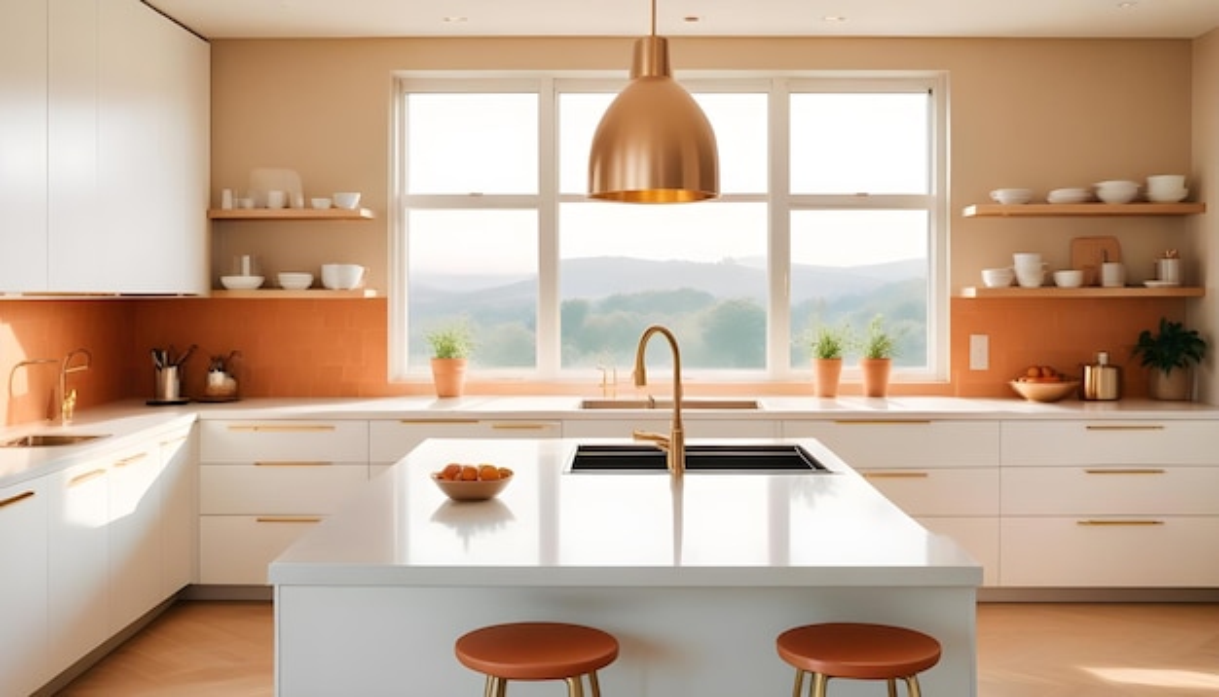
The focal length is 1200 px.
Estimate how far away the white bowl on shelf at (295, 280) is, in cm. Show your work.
Opposite edges: (276, 280), (313, 280)
Actual size ≈ 17.9 cm
Size in the image = 313 - 276 = 37 px
Depth = focal length × actual size / size in the image = 1200 × 17.9 / 37 = 580.5 cm
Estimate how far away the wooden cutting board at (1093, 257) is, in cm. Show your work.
Opposite edges: (1069, 260), (1122, 260)
Actual size ≈ 26.1 cm
Size in the image = 1122 - 1069 = 53 px
Depth = focal length × actual size / size in the image = 1200 × 26.1 / 53 = 590.9 cm
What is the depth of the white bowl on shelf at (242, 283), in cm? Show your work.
Opposite edges: (220, 282), (263, 282)
Actual size ≈ 20.5 cm
Size in the image = 263 - 220 = 43 px
Depth = focal length × actual size / size in the image = 1200 × 20.5 / 43 = 572.1 cm
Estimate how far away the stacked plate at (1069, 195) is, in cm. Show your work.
Opposite edges: (1047, 195), (1091, 195)
Actual size ≈ 21.0 cm
Size in the image = 1091 - 1047 = 44 px
Depth = focal length × actual size / size in the image = 1200 × 21.0 / 44 = 572.7 cm
